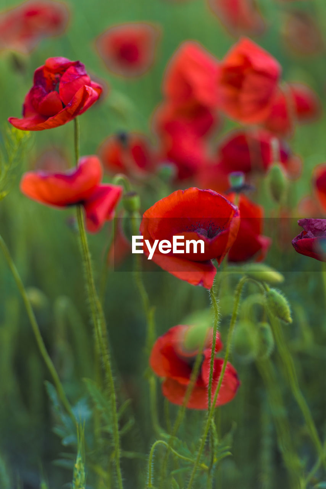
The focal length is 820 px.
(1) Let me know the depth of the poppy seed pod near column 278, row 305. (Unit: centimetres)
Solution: 41.0
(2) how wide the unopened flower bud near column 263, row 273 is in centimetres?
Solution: 0.9
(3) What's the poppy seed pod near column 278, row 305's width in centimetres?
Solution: 1.0
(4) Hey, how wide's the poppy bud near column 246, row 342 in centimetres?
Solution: 1.4
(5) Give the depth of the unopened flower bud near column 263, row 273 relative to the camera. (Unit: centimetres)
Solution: 43.4
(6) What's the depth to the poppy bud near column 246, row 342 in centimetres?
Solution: 47.1
